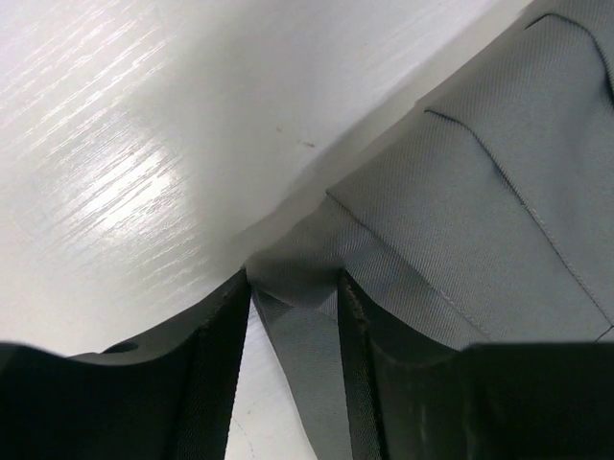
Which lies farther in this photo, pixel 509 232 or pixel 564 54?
pixel 509 232

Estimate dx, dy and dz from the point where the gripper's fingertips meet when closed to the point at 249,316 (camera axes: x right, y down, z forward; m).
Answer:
(-0.018, 0.019, 0.010)

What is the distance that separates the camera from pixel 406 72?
0.132 metres

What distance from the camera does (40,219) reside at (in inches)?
5.15

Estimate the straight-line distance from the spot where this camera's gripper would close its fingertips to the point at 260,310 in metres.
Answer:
0.021

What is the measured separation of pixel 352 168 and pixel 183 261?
0.074m

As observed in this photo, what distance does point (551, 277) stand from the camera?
152 mm

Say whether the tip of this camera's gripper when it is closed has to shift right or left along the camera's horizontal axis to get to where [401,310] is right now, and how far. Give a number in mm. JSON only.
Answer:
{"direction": "right", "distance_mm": 42}

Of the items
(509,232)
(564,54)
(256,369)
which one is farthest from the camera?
(256,369)

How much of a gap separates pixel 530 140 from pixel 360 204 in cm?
6.1

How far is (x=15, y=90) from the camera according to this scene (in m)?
0.115

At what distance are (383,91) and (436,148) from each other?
1.12 inches

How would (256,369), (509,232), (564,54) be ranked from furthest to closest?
(256,369)
(509,232)
(564,54)

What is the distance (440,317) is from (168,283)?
0.107 meters

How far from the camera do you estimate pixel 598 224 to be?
14.8 centimetres

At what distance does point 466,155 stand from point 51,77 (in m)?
0.135

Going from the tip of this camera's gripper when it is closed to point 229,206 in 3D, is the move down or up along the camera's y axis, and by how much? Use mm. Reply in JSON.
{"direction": "up", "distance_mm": 27}

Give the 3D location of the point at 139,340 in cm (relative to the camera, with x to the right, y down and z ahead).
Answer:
(-3.5, 2.3, 7.9)

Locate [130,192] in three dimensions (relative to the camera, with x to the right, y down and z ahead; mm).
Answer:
(-62, -15, 132)

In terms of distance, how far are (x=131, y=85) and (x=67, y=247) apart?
6.3cm

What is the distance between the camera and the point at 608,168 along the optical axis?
0.140 m

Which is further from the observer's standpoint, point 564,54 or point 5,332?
point 5,332

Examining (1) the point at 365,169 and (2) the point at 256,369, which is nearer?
(1) the point at 365,169

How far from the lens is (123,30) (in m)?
0.114

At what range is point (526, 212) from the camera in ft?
0.451

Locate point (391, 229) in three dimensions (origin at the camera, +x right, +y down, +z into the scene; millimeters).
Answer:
(29, -1, 131)

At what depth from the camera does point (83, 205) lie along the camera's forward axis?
13.1cm
